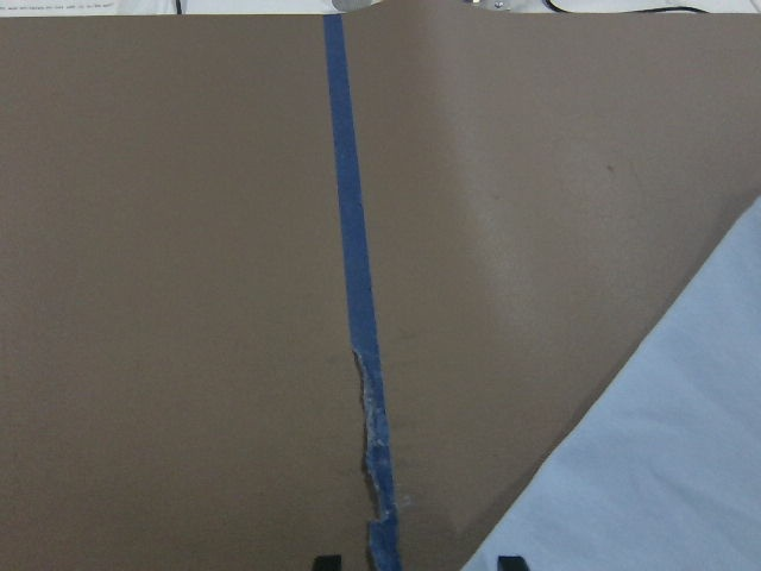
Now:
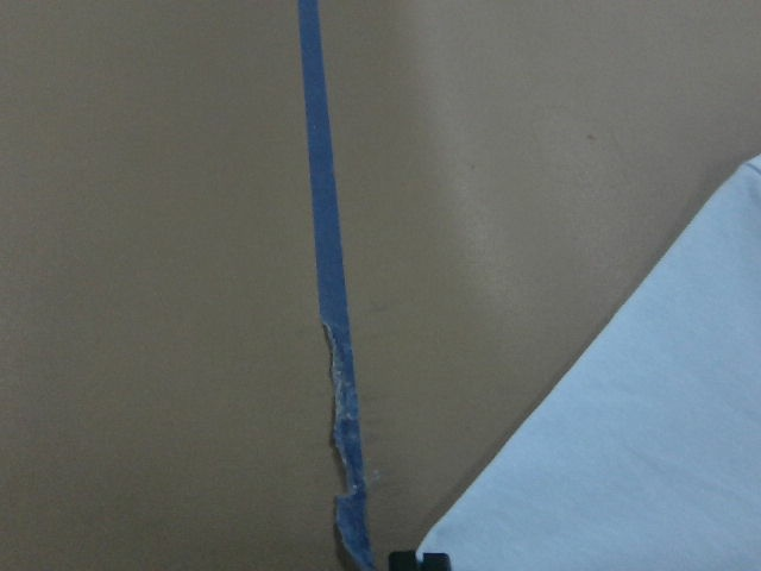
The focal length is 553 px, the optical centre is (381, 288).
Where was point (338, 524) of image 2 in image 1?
[371, 548]
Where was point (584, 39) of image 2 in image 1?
[602, 73]
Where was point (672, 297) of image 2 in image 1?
[694, 327]
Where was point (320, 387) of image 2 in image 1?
[352, 413]
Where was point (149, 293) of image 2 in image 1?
[186, 320]
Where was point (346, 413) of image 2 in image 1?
[377, 439]
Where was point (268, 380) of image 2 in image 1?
[301, 405]
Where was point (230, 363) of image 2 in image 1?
[264, 389]
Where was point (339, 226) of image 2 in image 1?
[368, 255]
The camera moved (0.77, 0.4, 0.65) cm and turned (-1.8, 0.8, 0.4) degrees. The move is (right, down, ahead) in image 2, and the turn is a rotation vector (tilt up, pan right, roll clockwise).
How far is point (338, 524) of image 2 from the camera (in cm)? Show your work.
In image 1: (371, 548)
Lens distortion: small
With the camera's turn undone = (371, 548) rotated by (1.8, -0.8, -0.4) degrees = (365, 527)
Disparity in x = 365 - 338 = 27 px
Pixels from centre = 365 - 381 = -16 px
Depth = (focal length * move right - pixels from centre * move ahead) / disparity = (553 * 0.77 - (-16) * 0.65) / 27 = (425.81 - (-10.4)) / 27 = 436.21 / 27 = 16.2 cm
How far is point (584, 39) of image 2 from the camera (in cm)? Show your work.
In image 1: (602, 73)
Lens distortion: small
With the camera's turn undone = (602, 73) rotated by (1.8, -0.8, -0.4) degrees = (594, 52)
Disparity in y = 52 - 39 = 13 px
Pixels from centre = 52 - 288 = -236 px
Depth = (focal length * move down - pixels from centre * move ahead) / disparity = (553 * 0.4 - (-236) * 0.65) / 13 = (221.2 - (-153.4)) / 13 = 374.6 / 13 = 28.8 cm
